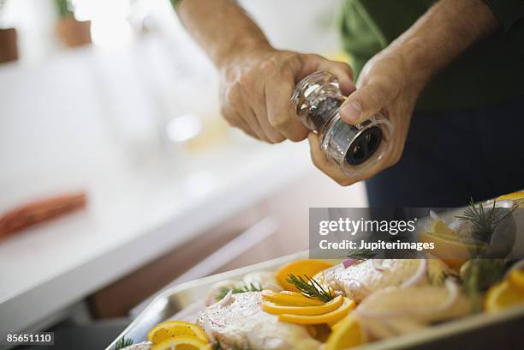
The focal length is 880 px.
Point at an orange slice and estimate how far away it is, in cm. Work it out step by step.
Position in the image: (302, 309)
Opposite edges: (263, 310), (341, 304)
Size in the image = √((341 − 263)² + (310 − 304)²) = 78 px
Actual size ≈ 6.9 cm
Depth = focal length × actual size ÷ size in the image = 880 × 6.9 ÷ 78 = 77.8 cm
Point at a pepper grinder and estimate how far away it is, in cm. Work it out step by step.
Position in the image: (336, 130)
Opposite edges: (299, 82), (375, 162)
Size in the image = √((375 − 299)² + (162 − 82)²) = 110 px
Actual size ≈ 12.1 cm
Depth = focal length × actual size ÷ size in the image = 880 × 12.1 ÷ 110 = 96.8 cm
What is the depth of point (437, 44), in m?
1.080
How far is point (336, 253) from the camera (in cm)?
86.8
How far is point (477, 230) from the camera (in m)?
0.809
